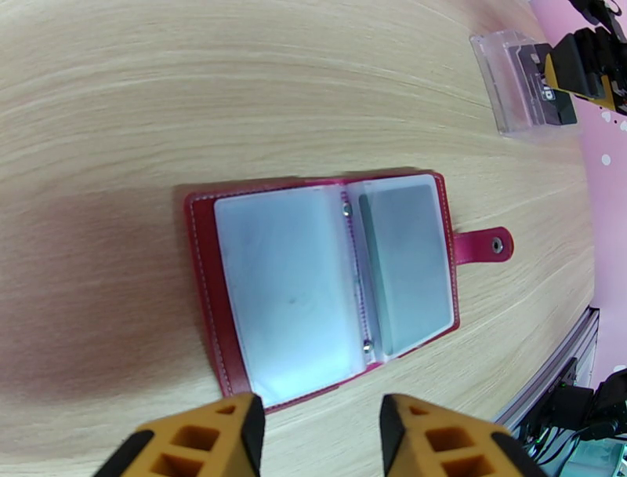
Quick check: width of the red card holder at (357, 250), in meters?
Roughly 0.102 m
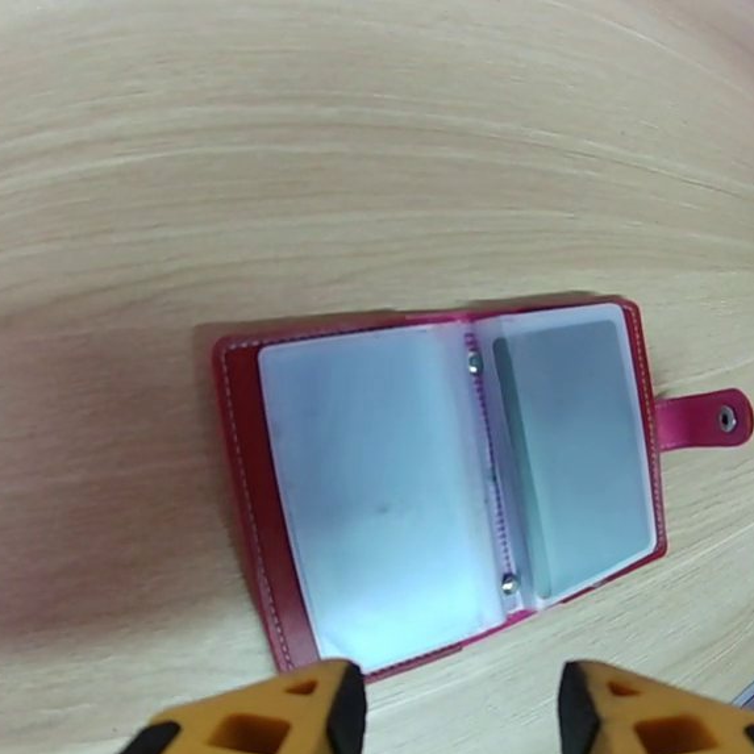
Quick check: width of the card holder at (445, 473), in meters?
Roughly 0.103 m
